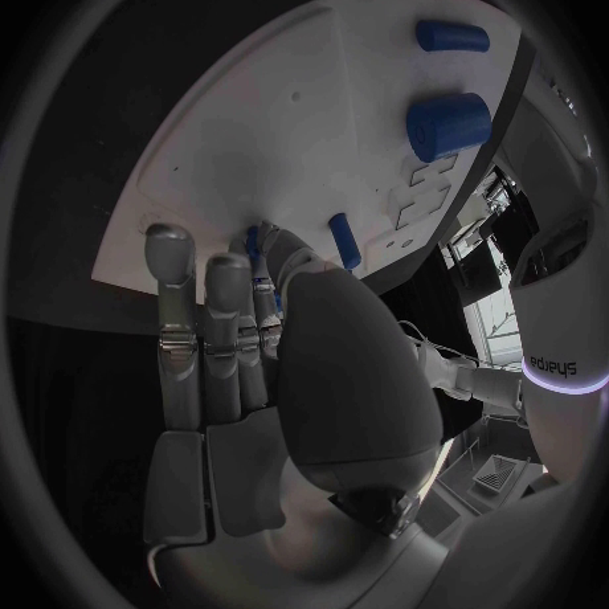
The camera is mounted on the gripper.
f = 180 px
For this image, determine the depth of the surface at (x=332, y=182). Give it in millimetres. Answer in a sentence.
From the viewpoint of this photo, the surface at (x=332, y=182) is 109 mm away.
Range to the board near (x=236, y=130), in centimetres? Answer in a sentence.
The board near (x=236, y=130) lies at roughly 6.0 cm from the camera.
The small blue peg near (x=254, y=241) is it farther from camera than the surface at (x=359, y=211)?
no
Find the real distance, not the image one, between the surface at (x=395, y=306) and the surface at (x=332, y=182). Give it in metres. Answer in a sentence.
The surface at (x=332, y=182) lies at a distance from the surface at (x=395, y=306) of about 1.472 m.
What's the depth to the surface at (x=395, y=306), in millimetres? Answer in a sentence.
The camera is separated from the surface at (x=395, y=306) by 1380 mm.
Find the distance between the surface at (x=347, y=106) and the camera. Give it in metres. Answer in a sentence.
The surface at (x=347, y=106) has a depth from the camera of 0.067 m.
